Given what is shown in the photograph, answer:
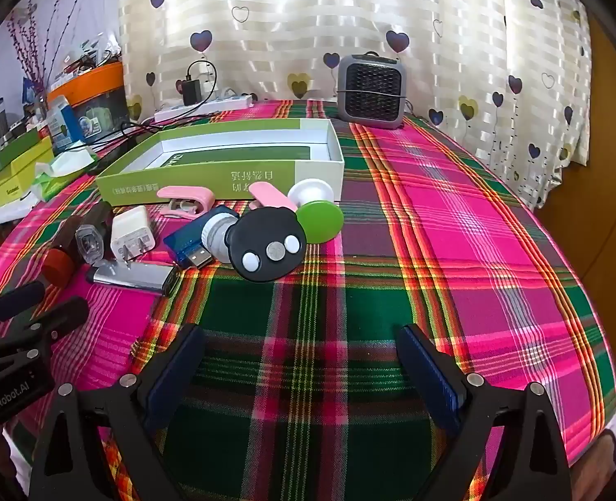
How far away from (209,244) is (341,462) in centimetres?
13.0

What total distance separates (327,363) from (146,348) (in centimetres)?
9.1

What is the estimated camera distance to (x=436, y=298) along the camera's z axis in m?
0.133

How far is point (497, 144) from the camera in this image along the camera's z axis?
0.569 meters

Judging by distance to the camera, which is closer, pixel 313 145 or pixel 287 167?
pixel 287 167

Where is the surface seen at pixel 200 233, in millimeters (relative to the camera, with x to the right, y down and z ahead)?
(-67, -11, 149)

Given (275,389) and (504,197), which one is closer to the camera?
(275,389)

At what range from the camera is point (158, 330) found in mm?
112

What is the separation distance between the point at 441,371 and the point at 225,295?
11.1 centimetres

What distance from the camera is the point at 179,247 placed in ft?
0.458

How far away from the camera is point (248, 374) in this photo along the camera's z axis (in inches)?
3.93

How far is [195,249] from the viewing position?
0.142 metres

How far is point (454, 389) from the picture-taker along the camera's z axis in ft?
0.198

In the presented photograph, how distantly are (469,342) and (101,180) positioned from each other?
0.317 m

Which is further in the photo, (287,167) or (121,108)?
(121,108)

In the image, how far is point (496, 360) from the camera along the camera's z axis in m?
0.100

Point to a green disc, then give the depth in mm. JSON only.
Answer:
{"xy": [321, 222], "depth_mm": 153}

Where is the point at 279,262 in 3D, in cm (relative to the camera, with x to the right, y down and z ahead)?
(-1.5, 0.6, 13.6)

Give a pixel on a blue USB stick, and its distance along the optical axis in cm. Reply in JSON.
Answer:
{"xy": [188, 244], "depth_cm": 14.2}
